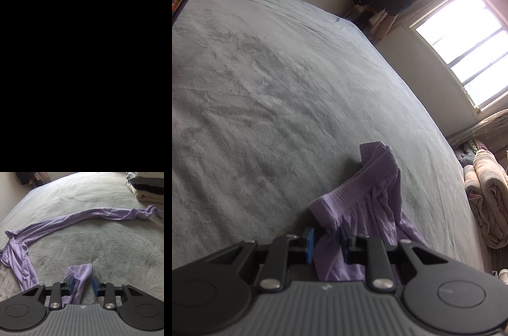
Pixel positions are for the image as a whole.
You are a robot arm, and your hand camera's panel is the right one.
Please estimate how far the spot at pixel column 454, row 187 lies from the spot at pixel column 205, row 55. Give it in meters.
0.915 m
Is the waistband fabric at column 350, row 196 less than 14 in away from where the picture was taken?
yep
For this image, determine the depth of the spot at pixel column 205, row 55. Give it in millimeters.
169 mm
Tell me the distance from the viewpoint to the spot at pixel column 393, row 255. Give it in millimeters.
91 mm
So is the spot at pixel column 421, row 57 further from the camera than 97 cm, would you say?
yep
